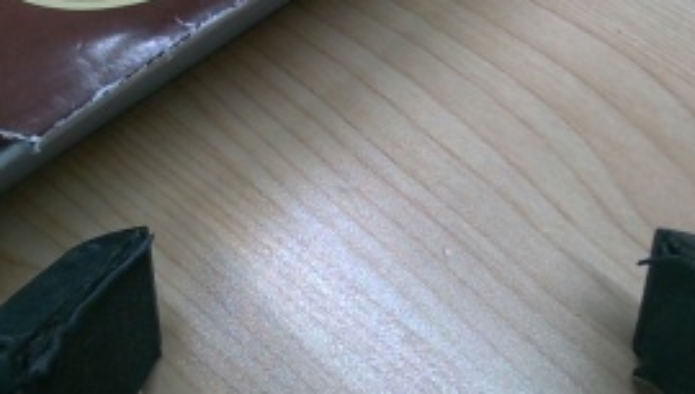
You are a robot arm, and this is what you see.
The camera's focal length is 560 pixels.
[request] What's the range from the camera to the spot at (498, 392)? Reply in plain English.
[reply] It's 97 mm away.
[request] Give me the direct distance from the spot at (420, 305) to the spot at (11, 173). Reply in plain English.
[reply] roughly 81 mm
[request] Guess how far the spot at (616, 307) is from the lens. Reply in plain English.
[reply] 104 mm, roughly.
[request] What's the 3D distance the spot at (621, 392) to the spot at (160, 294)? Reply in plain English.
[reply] Straight line: 86 mm.
